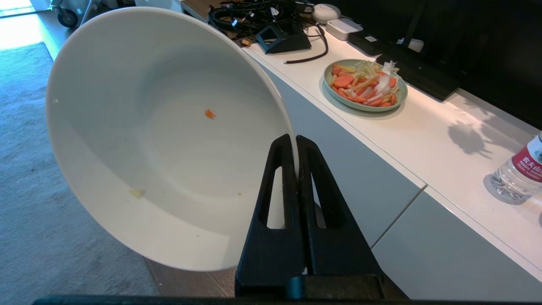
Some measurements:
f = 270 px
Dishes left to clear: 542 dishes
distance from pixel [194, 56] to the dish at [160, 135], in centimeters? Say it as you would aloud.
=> Six centimetres
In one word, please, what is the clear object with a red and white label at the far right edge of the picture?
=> Bottle
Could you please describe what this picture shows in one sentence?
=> A black gripper holds a white bowl with a few small scraps in it, near a white-topped cabinet where other items sit.
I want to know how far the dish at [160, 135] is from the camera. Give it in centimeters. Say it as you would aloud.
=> Eighteen centimetres
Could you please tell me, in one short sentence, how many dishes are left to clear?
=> There are 542 dishes left to clear.
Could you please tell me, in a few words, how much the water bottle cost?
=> Sorry, the photo can't show that.
